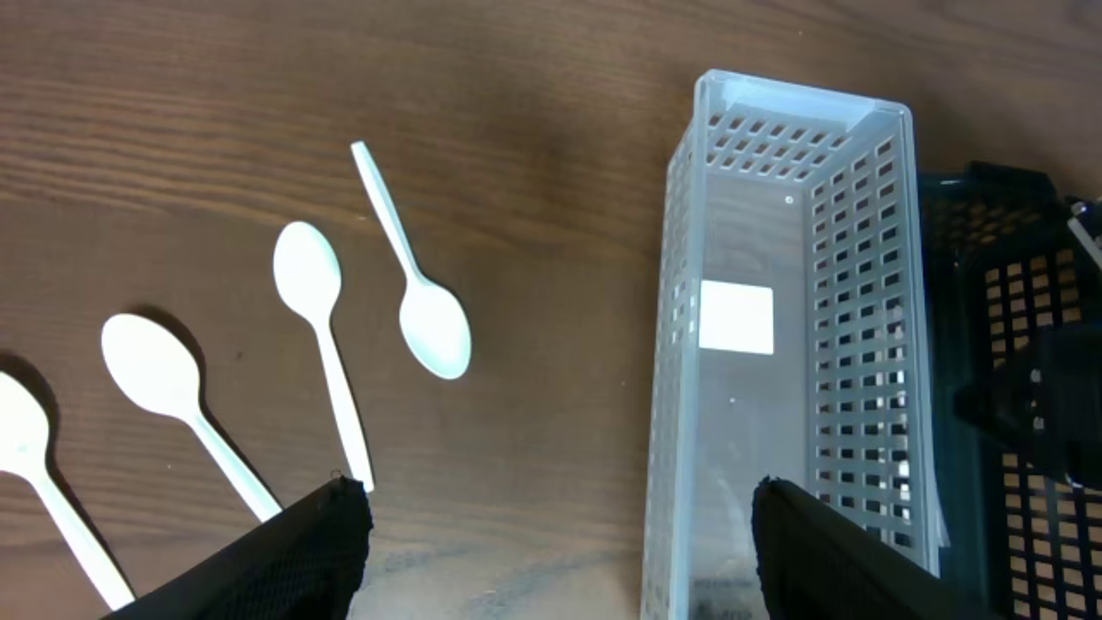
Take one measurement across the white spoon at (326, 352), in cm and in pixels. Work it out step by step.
Actual size ≈ 16.0 cm
Opposite edges: (294, 222), (358, 479)
Apparent size = √((358 − 294)² + (479 − 222)²) = 265 px
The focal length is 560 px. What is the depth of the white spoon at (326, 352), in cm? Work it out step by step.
Depth = focal length × actual size ÷ apparent size = 560 × 16.0 ÷ 265 = 33.8 cm
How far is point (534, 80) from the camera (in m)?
0.391
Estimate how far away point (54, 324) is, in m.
0.314
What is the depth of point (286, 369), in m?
0.327
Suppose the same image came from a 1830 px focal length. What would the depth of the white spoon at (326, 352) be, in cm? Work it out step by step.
Depth = focal length × actual size ÷ apparent size = 1830 × 16.0 ÷ 265 = 110.5 cm
